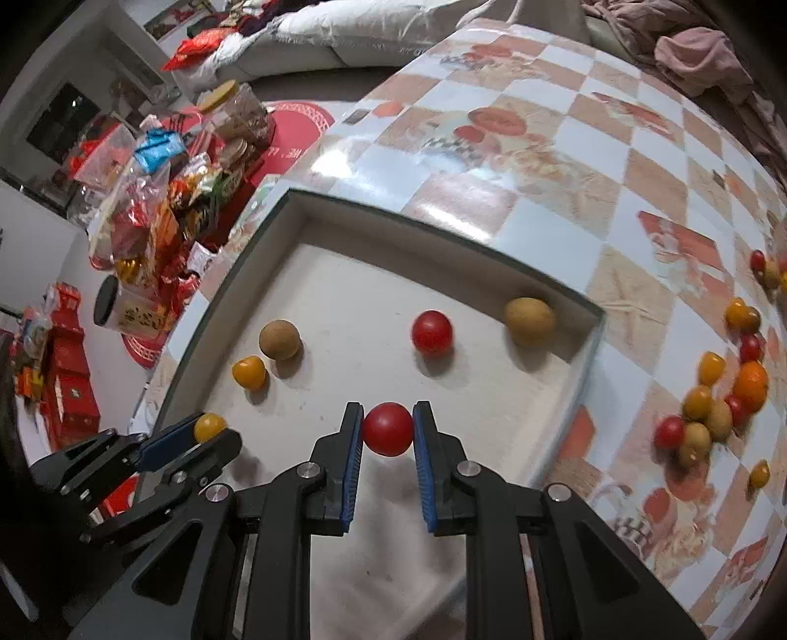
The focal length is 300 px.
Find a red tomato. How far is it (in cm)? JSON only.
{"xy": [387, 429], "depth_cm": 10.7}
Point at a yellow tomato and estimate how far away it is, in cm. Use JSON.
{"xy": [209, 426], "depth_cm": 14.6}
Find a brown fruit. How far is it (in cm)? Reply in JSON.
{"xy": [279, 338], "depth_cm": 16.6}
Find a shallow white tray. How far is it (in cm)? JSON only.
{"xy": [586, 355], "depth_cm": 12.2}
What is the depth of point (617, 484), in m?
0.119
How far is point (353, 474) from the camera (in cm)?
8.0
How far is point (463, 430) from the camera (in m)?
0.149
